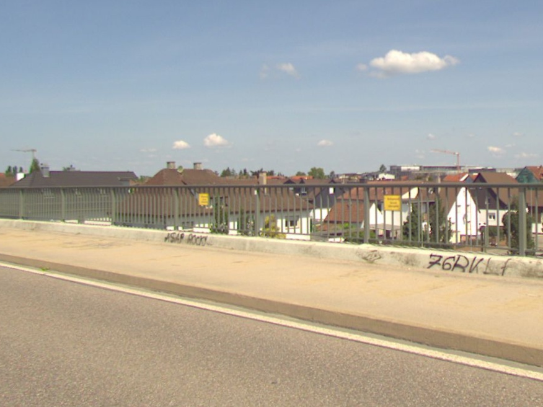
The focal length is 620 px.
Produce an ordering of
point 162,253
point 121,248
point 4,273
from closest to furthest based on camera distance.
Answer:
point 4,273
point 162,253
point 121,248

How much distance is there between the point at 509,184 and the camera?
7396mm

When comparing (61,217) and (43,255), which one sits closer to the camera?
(43,255)

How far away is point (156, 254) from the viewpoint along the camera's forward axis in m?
11.2

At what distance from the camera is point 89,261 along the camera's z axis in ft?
34.6

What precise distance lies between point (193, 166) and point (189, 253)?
51.0m

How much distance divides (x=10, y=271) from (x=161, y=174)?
48.0 m

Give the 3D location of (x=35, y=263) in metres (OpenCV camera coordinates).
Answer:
(-3.92, 0.96, 11.11)

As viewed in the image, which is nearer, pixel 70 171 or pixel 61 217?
pixel 61 217

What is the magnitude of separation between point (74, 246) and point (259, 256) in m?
4.68

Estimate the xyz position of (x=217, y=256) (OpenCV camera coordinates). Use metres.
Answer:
(-0.87, 0.85, 10.64)

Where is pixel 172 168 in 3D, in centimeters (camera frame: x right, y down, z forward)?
(-908, -326, 5981)

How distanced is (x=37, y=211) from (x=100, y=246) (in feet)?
17.7

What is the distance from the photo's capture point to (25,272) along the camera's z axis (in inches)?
422

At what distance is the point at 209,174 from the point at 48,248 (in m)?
49.4

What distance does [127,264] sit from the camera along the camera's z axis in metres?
10.1

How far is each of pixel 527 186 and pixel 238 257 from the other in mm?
4931

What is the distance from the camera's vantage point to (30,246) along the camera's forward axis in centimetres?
1343

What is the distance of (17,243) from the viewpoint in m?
14.4

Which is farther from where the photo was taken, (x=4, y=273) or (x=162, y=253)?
(x=162, y=253)

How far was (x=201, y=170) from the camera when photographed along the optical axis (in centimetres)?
6196

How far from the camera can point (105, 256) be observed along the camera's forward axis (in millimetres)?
11197

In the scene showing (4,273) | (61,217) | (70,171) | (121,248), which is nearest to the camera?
(4,273)
